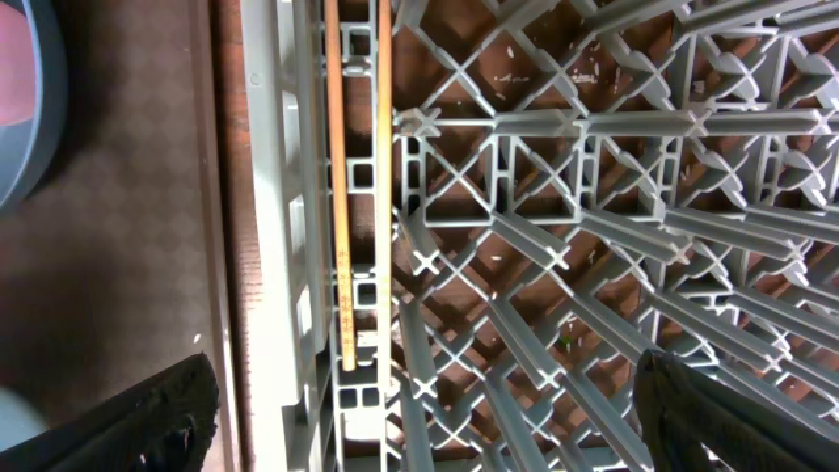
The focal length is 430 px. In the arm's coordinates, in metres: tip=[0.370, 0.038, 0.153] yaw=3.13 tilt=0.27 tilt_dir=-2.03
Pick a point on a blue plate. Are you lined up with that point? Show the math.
Blue plate: at (28, 168)
Where the gripper would land: (386, 251)
Offset right in the image ≈ -0.155 m
Offset up in the image ≈ 0.045 m
Image right, in the arm's axes = (cos(yaw), sin(yaw)) = (cos(3.13), sin(3.13)) = (-1.000, 0.012)
Image up, in the arm's axes = (-sin(yaw), cos(yaw)) = (-0.012, -1.000)
Move = offset right × image right + offset up × image up = -0.155 × (-1.000, 0.012) + 0.045 × (-0.012, -1.000) = (0.154, -0.047) m
Target = tip + move = (0.370, 0.038) + (0.154, -0.047) = (0.524, -0.009) m
Distance to move = √(0.154² + (-0.047)²) = 0.161 m
Lined up (within 0.02 m)? 0.161 ≥ 0.02, so no
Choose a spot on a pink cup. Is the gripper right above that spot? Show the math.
Pink cup: at (21, 74)
Where the gripper would land: (386, 251)
Offset right in the image ≈ -0.177 m
Offset up in the image ≈ 0.089 m
Image right, in the arm's axes = (cos(yaw), sin(yaw)) = (cos(3.13), sin(3.13)) = (-1.000, 0.012)
Image up, in the arm's axes = (-sin(yaw), cos(yaw)) = (-0.012, -1.000)
Move = offset right × image right + offset up × image up = -0.177 × (-1.000, 0.012) + 0.089 × (-0.012, -1.000) = (0.176, -0.091) m
Target = tip + move = (0.370, 0.038) + (0.176, -0.091) = (0.546, -0.053) m
Distance to move = √(0.176² + (-0.091)²) = 0.198 m
Lined up (within 0.02 m)? 0.198 ≥ 0.02, so no
